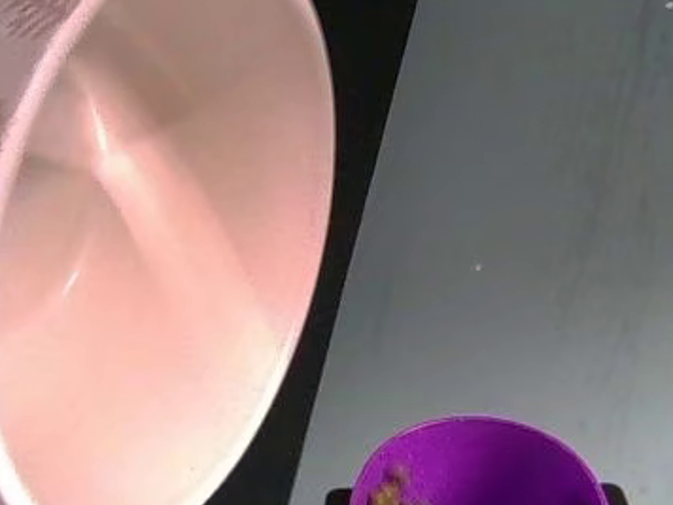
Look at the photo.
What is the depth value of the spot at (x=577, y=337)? 731 millimeters
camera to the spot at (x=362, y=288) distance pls 809 millimeters
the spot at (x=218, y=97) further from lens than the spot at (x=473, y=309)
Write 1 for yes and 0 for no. 0
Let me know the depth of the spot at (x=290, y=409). 451 millimeters
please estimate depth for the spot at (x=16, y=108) 109 millimeters
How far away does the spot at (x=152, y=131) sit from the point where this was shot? 226 millimeters
